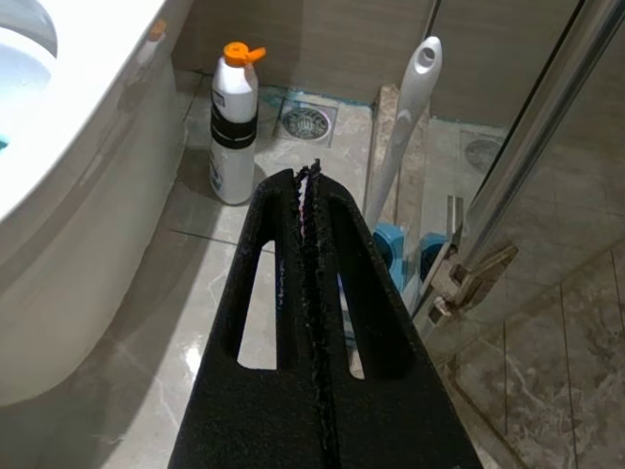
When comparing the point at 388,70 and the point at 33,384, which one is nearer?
the point at 33,384

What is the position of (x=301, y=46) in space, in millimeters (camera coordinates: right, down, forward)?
(-23, -325, 1044)

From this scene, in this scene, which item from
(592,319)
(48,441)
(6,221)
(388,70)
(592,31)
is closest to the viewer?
(592,31)

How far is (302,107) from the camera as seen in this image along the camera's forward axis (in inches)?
43.19

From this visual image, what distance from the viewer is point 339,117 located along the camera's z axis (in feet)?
3.595

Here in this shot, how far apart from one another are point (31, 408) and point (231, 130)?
1.432ft

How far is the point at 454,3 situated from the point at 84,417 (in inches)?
30.49

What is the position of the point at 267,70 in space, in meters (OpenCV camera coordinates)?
(-0.086, -0.297, 1.090)

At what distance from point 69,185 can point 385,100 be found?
703 millimetres

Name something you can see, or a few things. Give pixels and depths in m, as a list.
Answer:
- orange cap [237,54]: 0.744 m
- brush handle [412,108]: 0.529 m
- bowl [86,135]: 0.470 m

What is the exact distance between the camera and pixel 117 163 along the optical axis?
28.32 inches

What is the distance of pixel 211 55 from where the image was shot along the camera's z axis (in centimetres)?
107.1

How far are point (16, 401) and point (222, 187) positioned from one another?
0.410 metres

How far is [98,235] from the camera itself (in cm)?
71.7

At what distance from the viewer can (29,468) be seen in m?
0.672

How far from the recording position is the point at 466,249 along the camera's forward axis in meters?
0.489

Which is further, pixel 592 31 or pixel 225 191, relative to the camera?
pixel 225 191

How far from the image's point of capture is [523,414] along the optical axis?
2.584 ft
